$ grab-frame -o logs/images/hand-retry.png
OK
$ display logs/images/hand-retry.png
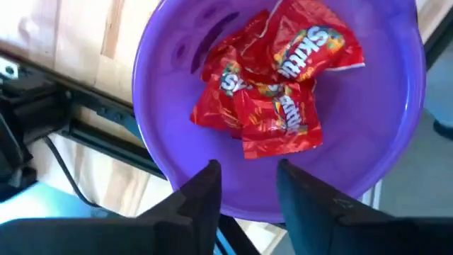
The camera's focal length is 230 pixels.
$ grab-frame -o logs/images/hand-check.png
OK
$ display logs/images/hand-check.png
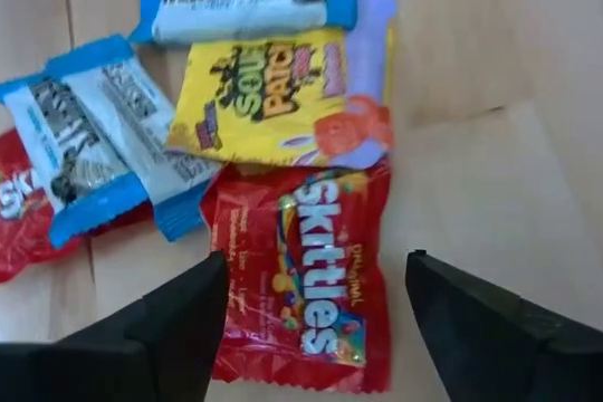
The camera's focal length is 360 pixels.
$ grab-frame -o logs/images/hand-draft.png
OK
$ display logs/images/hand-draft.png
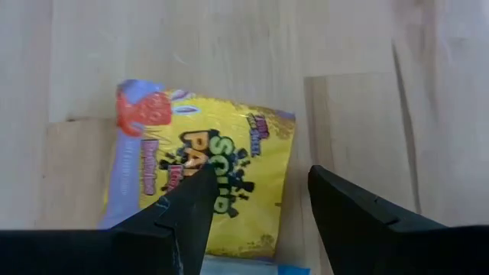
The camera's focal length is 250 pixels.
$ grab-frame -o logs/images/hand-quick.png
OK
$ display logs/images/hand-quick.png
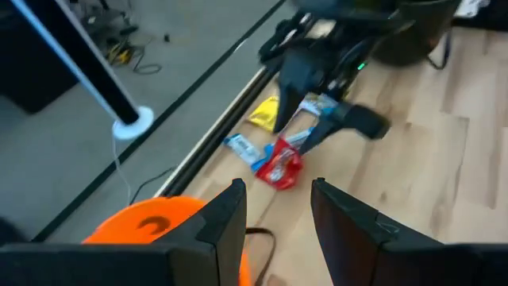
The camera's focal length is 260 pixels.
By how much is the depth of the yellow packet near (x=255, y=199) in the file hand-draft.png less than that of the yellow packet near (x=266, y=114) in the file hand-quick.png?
376 mm.
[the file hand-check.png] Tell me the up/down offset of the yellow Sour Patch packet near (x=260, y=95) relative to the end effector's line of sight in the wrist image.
48 mm up.
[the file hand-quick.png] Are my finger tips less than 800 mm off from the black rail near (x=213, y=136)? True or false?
True.
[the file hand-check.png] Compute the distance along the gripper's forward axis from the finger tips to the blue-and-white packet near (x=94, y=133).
38 mm.
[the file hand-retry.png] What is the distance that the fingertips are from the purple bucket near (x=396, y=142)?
94 mm.
